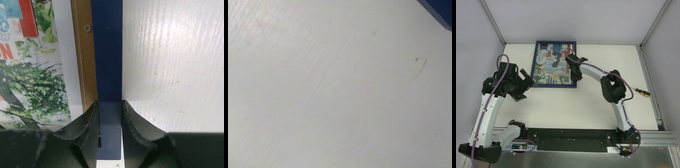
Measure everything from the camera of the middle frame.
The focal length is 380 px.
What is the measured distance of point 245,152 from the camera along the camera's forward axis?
39.1 cm

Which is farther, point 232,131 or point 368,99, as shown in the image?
point 368,99

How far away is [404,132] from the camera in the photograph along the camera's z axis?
51.3cm

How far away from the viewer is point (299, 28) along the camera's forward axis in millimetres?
366

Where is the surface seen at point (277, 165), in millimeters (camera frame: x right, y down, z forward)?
(-72, 94, 421)

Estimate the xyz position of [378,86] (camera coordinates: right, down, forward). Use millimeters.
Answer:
(45, 4, 451)

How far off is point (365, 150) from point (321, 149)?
69mm

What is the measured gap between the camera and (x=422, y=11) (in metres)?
0.437

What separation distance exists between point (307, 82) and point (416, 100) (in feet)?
0.555

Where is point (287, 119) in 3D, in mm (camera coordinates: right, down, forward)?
(-57, 39, 402)

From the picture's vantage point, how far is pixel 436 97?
51.3 cm

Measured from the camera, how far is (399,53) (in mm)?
447

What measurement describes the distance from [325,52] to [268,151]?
0.124 meters

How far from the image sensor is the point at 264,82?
0.370m

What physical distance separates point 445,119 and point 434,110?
0.034 meters

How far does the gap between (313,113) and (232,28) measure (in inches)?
5.26

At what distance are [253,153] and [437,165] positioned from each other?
1.037 ft

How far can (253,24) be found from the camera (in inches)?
13.39

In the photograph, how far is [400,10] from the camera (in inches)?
16.55
